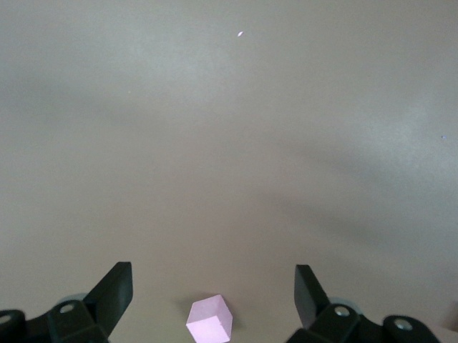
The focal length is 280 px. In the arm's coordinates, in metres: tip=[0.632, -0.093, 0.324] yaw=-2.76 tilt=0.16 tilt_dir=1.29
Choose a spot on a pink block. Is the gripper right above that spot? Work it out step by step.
Pink block: pixel (209, 323)
Spot straight below the gripper: (244, 169)
Error right in the image ≈ -0.064 m
Error up in the image ≈ -0.275 m
Image right, in the arm's axes = (cos(yaw), sin(yaw)) = (cos(-2.76), sin(-2.76)) = (-0.928, -0.372)
Image up, in the arm's axes = (-sin(yaw), cos(yaw)) = (0.372, -0.928)
Move = error right × image right + error up × image up = -0.064 × (-0.928, -0.372) + (-0.275) × (0.372, -0.928) = (-0.043, 0.279) m
Target = tip + move = (0.632, -0.093) + (-0.043, 0.279) = (0.589, 0.186) m
Length of the move = √((-0.043)² + 0.279²) = 0.282 m
Lined up (within 0.02 m)? 0.282 ≥ 0.02, so no
